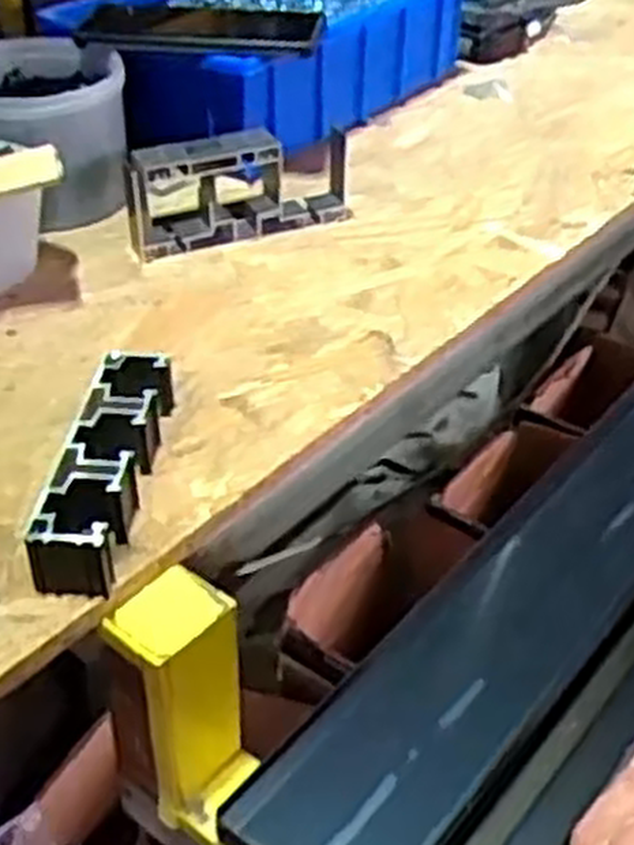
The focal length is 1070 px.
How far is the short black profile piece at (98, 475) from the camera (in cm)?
47.6
